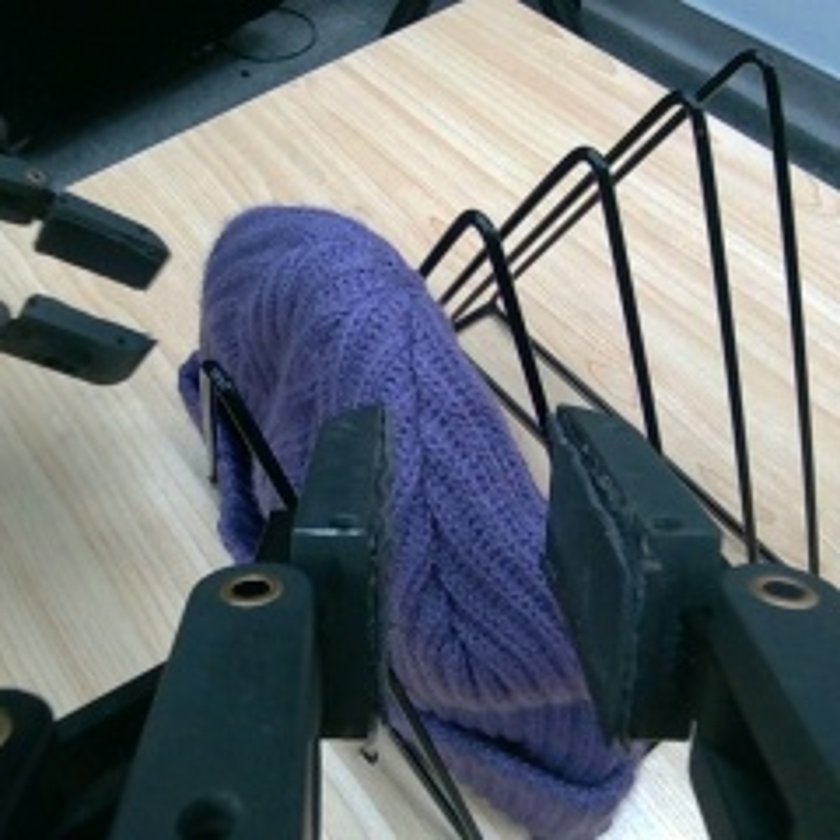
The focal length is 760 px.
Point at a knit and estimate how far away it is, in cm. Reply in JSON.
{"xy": [327, 330], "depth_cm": 14.4}
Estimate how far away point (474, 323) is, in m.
0.37
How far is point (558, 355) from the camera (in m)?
0.36
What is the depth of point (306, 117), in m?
0.47
